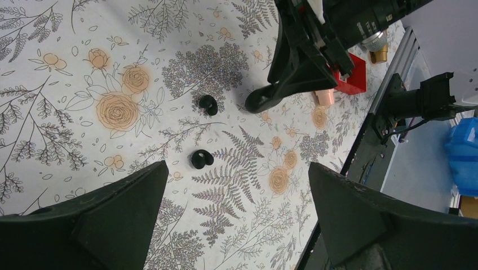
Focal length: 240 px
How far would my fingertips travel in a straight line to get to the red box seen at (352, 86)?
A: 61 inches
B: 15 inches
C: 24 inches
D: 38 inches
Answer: B
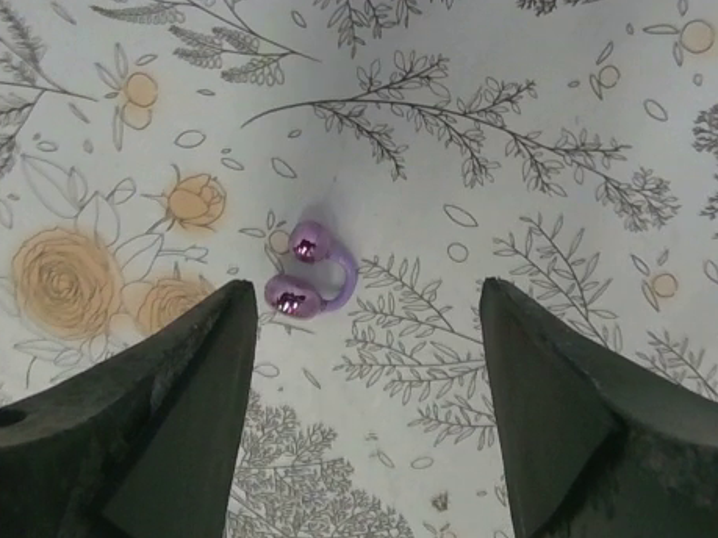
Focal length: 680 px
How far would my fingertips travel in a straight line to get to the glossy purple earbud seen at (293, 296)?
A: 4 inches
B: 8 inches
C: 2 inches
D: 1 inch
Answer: C
